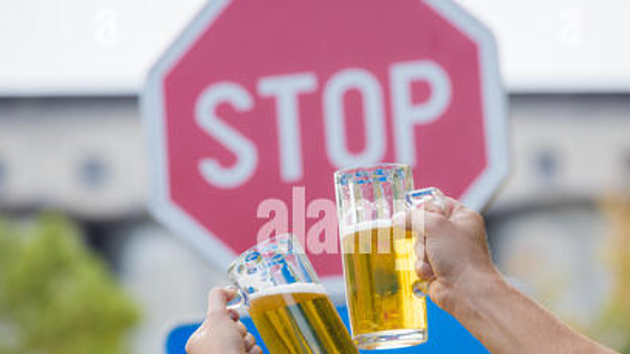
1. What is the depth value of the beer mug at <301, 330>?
52.0 in
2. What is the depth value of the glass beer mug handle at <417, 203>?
52.2 in
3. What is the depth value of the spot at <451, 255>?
50.1 in
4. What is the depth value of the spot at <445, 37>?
63.4 in
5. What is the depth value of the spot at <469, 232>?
50.3 in
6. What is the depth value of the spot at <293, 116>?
63.8 in
